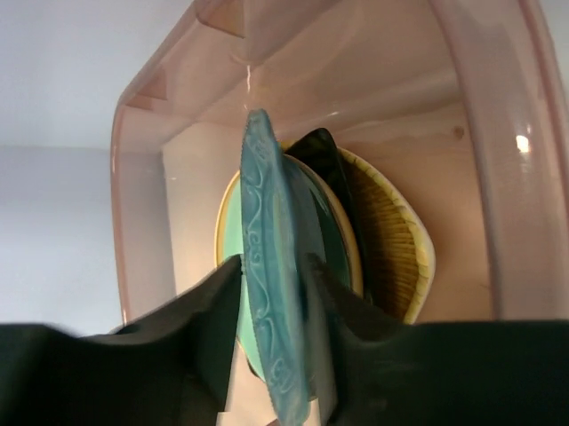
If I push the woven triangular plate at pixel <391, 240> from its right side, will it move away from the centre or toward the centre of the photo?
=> toward the centre
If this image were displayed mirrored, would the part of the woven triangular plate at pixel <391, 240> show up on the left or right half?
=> left
